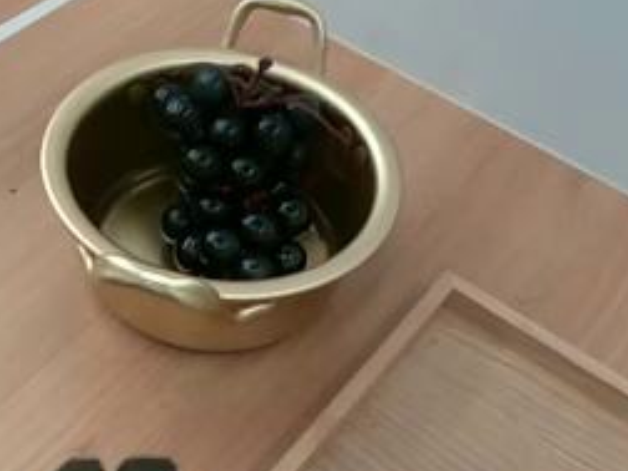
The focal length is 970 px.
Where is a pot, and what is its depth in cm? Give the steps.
Pixel: (105, 160)
Edges: (162, 52), (298, 329)
Size in pixels = √((298 - 162)² + (329 - 52)²) = 309 px
Actual size ≈ 16.0 cm
Depth = focal length · actual size / size in pixels = 970 · 16.0 / 309 = 50.2 cm
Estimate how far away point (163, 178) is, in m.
0.520
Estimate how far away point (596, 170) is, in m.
0.570
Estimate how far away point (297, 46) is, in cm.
63.1
